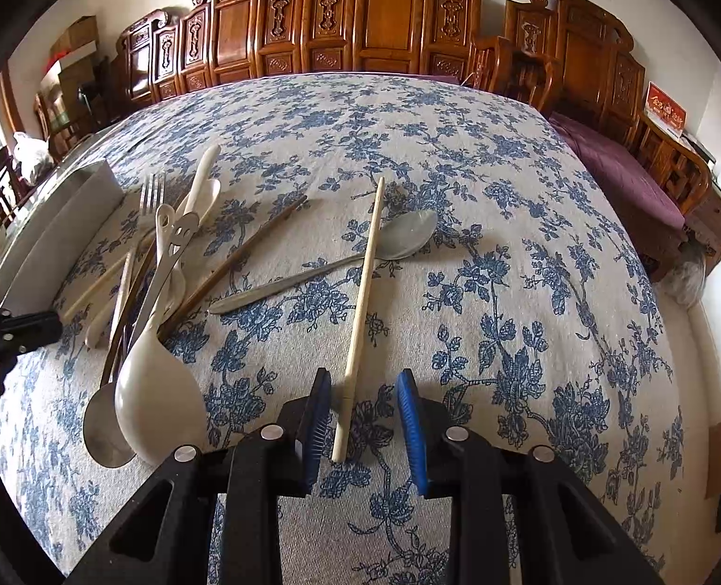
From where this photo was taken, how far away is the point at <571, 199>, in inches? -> 8.8 inches
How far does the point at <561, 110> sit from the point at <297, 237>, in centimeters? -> 128.1 centimeters
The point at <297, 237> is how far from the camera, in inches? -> 7.2 inches
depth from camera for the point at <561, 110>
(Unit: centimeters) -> 79.7 centimeters
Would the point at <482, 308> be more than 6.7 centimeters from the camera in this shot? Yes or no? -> yes
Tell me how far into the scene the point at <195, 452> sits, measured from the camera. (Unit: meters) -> 0.063 meters
